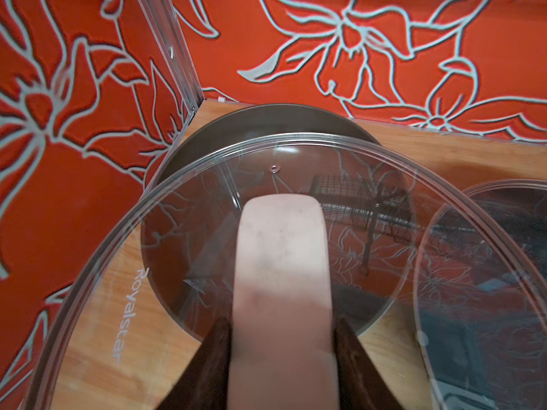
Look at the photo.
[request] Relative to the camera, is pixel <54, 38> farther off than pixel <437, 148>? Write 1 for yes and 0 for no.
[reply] 0
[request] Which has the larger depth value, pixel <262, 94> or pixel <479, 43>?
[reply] Pixel <262, 94>.
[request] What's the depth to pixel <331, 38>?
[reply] Around 0.360 m.
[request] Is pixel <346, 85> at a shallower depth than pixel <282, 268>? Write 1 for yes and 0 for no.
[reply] 0
